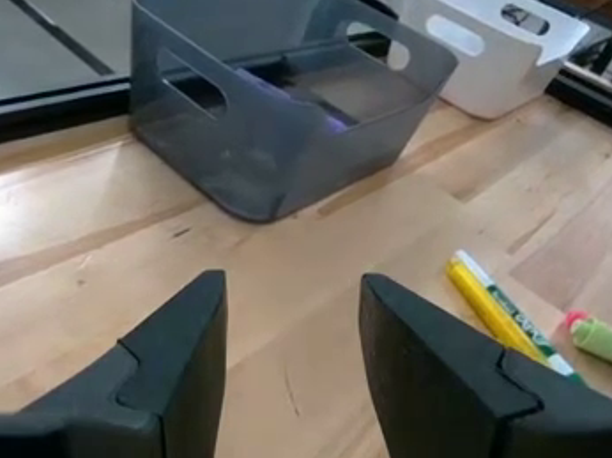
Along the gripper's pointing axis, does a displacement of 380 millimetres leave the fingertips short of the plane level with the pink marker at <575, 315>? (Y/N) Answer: N.
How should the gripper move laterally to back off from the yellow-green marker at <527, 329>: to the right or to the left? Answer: left
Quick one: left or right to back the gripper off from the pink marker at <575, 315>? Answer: left
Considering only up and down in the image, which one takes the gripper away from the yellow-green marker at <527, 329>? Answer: up
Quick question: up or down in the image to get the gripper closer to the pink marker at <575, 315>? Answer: down
